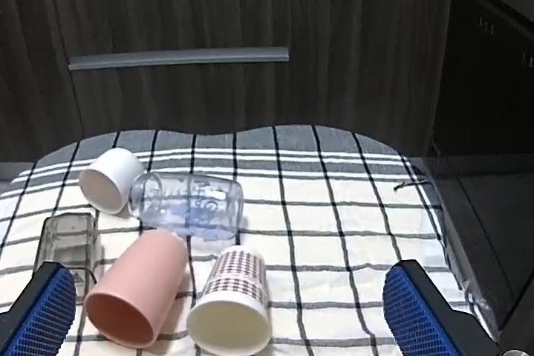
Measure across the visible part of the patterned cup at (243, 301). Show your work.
Physical span: about 6.2 cm
Edges: (195, 301), (269, 301)
Span in pixels = 269 - 195 = 74 px
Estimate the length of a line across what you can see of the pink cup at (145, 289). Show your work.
Physical span: about 6.6 cm
Edges: (108, 269), (173, 304)
Span in pixels = sqrt((173 - 108)^2 + (304 - 269)^2) = 74 px
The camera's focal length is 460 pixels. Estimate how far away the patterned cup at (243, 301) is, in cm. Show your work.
Depth = focal length * physical span / span in pixels = 460 * 6.2 / 74 = 38.5 cm
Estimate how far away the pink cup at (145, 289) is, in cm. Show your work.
Depth = focal length * physical span / span in pixels = 460 * 6.6 / 74 = 41.0 cm
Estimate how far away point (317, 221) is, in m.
0.527
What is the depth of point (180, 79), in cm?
117.1
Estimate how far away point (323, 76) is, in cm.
113.9
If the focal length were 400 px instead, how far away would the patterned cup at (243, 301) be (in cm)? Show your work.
Depth = focal length * physical span / span in pixels = 400 * 6.2 / 74 = 33.5 cm
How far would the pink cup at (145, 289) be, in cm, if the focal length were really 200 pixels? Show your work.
Depth = focal length * physical span / span in pixels = 200 * 6.6 / 74 = 17.8 cm
